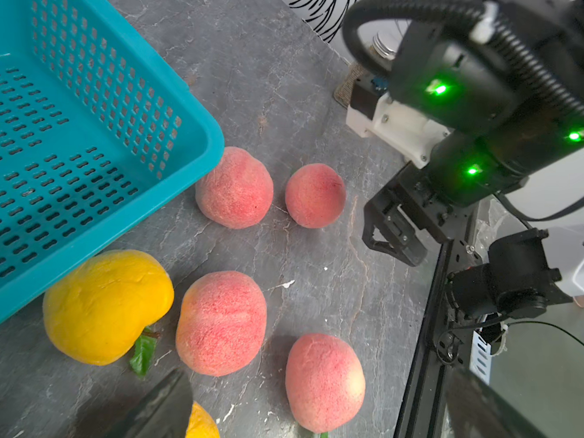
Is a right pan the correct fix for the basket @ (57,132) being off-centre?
No
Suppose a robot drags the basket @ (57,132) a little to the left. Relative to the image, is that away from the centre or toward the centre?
Away from the centre
